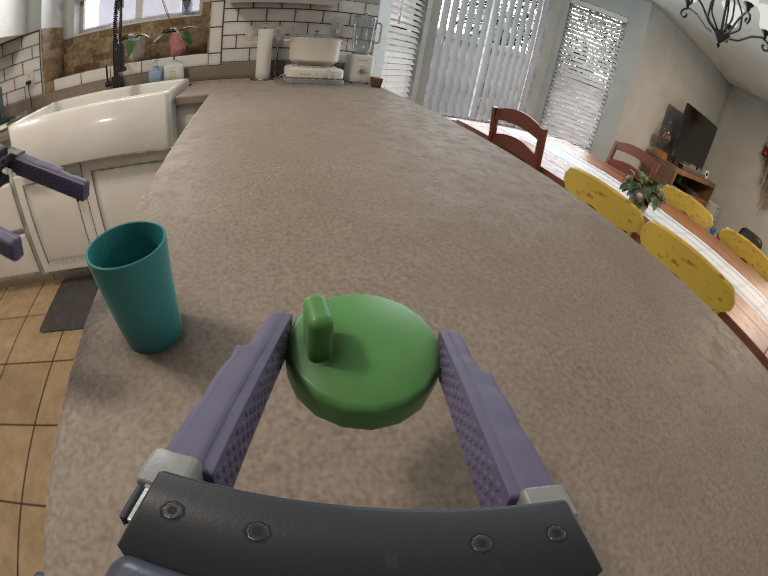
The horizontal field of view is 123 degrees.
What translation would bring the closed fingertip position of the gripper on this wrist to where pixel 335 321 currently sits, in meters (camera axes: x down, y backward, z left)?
(-0.009, 0.009, 0.012)

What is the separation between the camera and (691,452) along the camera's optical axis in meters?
0.228

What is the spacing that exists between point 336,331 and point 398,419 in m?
0.045

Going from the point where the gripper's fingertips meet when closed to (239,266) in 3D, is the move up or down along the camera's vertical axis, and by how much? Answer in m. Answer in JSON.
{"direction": "up", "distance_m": 0.046}

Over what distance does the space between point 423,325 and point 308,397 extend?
6.4 centimetres

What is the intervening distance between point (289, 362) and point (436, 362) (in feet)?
0.204

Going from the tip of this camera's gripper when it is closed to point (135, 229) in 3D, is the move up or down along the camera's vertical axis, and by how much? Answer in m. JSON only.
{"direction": "up", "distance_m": 0.070}

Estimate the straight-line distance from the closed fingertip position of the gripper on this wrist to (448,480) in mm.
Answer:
123

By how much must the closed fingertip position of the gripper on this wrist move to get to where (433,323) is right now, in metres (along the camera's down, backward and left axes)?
(0.009, -0.162, -0.055)

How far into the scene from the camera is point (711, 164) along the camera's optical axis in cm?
352.0

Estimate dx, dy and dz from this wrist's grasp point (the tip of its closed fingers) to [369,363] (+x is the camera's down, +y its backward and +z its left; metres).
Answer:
(0.006, 0.025, -0.003)

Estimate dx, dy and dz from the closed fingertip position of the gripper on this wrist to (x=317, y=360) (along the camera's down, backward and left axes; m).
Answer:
(0.005, 0.028, 0.017)

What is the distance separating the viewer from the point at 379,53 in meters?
1.905

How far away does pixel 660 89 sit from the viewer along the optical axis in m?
2.606

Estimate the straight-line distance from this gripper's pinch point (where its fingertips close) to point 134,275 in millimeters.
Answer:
164

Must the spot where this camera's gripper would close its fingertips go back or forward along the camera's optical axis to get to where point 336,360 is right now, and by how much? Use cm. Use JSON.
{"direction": "back", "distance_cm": 2.6}

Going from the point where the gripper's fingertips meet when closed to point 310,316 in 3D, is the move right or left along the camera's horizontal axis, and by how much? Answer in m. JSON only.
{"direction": "left", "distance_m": 0.018}

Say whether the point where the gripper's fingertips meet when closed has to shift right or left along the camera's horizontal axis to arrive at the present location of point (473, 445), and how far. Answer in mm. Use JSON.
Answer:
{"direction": "right", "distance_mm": 37}

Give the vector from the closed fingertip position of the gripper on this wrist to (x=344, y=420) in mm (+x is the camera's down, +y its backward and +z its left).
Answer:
(28, 33, 6)

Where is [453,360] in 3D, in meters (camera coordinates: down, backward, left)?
(0.029, -0.138, -0.027)
